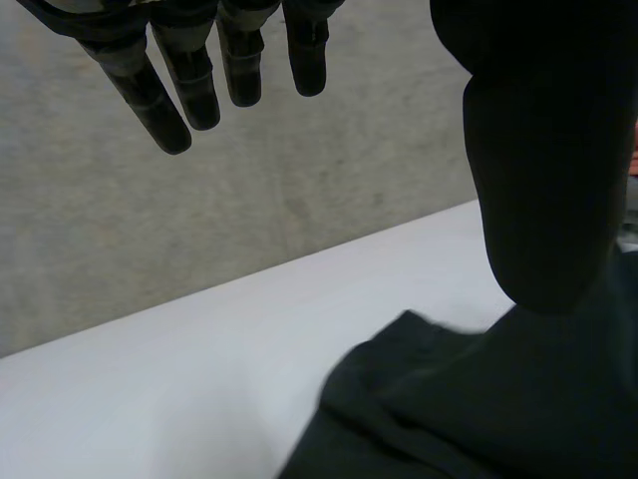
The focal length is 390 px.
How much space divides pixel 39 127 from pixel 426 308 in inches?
24.49

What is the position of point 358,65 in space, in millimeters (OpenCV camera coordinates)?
(73, -336, 738)

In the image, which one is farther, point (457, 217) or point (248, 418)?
point (457, 217)

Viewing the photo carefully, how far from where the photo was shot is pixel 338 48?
715 millimetres

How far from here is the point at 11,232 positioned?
0.601 m

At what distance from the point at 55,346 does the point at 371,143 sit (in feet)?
2.213

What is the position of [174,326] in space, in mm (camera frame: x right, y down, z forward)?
(-231, 134, 623)

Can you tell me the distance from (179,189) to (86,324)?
288 mm

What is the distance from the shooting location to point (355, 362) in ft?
1.317

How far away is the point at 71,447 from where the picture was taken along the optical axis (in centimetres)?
42.0

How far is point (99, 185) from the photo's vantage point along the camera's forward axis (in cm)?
62.9

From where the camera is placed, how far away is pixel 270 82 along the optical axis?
68.5cm

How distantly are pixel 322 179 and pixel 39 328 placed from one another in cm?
56.1

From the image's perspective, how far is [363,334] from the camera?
50.3 centimetres

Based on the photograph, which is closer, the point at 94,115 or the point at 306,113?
the point at 94,115

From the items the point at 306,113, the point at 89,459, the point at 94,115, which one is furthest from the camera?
the point at 306,113

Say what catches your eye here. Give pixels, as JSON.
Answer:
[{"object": "cloth", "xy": [478, 409]}]

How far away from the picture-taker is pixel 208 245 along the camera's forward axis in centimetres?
72.2
